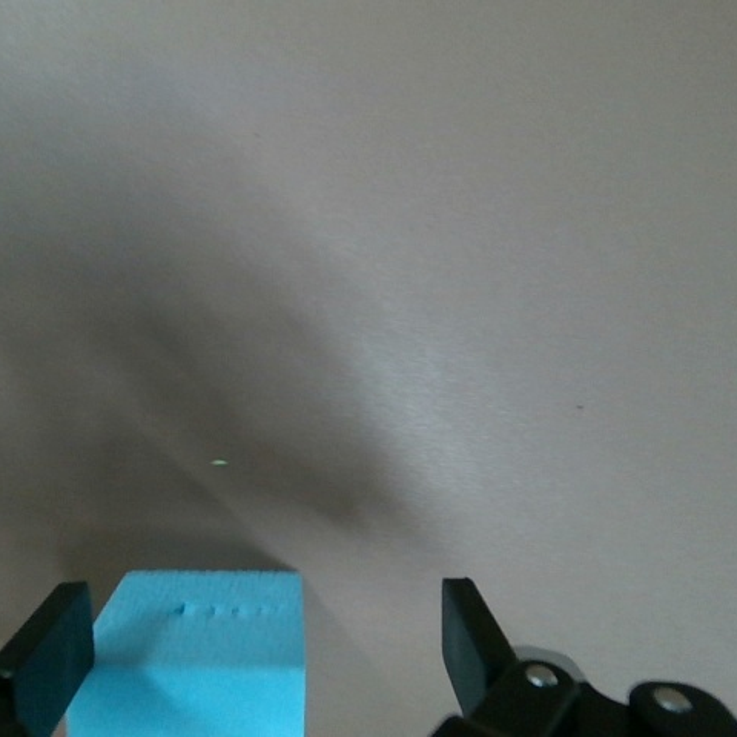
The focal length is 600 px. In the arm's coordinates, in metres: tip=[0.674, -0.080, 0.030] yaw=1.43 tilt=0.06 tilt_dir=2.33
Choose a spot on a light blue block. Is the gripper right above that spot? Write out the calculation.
Light blue block: at (191, 654)
Going straight down, the gripper lands at: (270, 543)
Gap right in the picture ≈ -0.019 m
Gap up in the picture ≈ -0.010 m
Picture right, in the arm's axes = (cos(yaw), sin(yaw)) = (cos(1.43), sin(1.43)) = (0.140, 0.990)
Picture up, in the arm's axes = (-sin(yaw), cos(yaw)) = (-0.990, 0.140)
Move = gap right · picture right + gap up · picture up = -0.019 · (0.140, 0.990) + (-0.010) · (-0.990, 0.140) = (0.007, -0.020) m
Target = tip + move = (0.674, -0.080) + (0.007, -0.020) = (0.681, -0.100) m
Distance to move = √(0.007² + (-0.020)²) = 0.021 m
Lined up (within 0.02 m)? 0.021 ≥ 0.02, so no
